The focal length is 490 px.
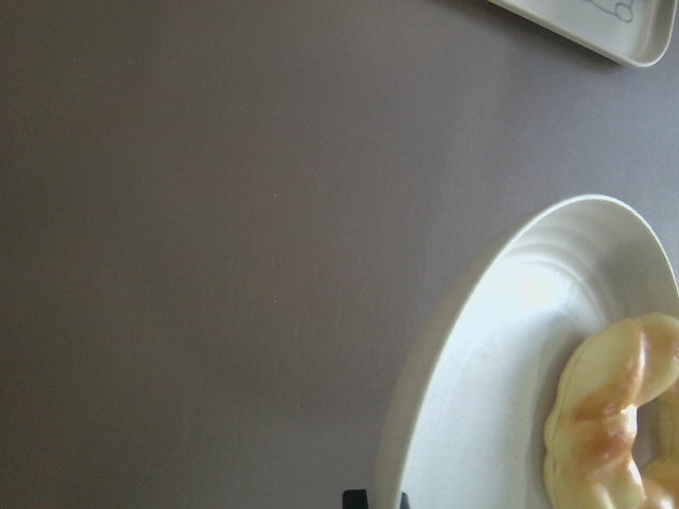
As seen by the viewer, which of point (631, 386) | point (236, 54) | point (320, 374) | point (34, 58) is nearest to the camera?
point (631, 386)

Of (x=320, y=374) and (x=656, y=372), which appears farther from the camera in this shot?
(x=320, y=374)

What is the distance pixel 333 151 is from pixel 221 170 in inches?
2.60

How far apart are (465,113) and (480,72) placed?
30mm

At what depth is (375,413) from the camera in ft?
1.00

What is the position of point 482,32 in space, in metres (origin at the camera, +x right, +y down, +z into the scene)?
(0.093, -0.147, 0.321)

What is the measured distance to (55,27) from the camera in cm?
23.2

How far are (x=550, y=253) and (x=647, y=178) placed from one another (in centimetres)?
23.4

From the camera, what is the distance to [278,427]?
28.2 centimetres

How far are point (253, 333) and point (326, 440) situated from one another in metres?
0.08

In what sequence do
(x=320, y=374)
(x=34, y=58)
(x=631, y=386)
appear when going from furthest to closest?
1. (x=320, y=374)
2. (x=34, y=58)
3. (x=631, y=386)

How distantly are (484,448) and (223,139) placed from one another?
0.642ft

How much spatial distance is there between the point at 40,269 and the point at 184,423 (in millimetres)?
106

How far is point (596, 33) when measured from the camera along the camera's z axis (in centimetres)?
35.6

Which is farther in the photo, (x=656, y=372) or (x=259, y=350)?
(x=259, y=350)

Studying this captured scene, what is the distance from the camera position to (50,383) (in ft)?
0.78

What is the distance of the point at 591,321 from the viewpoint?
0.23 metres

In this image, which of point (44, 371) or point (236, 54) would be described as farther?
point (236, 54)

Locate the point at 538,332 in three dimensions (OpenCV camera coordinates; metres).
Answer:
(0.089, 0.034, 0.222)

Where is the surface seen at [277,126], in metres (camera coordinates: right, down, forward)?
(-0.035, -0.073, 0.274)

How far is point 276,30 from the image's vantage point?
0.27m

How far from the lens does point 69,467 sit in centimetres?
24.3

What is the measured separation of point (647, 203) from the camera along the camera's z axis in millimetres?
388
